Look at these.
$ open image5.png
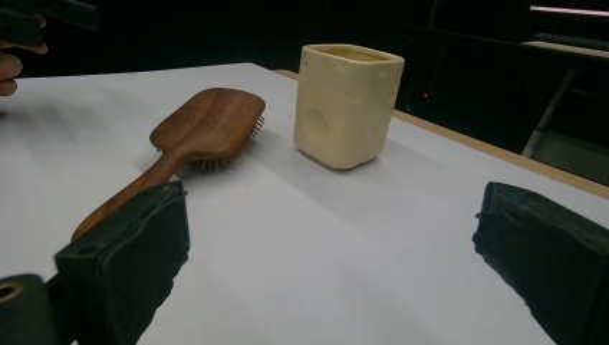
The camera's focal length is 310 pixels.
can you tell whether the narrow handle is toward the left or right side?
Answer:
left
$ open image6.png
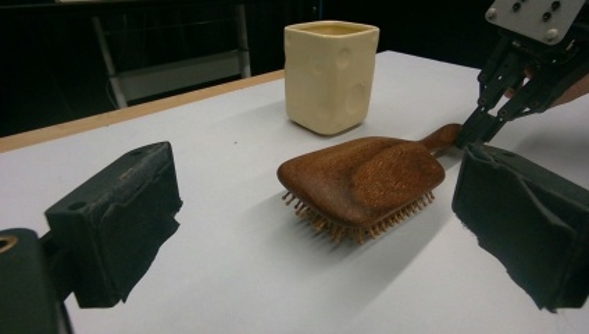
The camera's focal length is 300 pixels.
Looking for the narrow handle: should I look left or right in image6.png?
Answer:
right
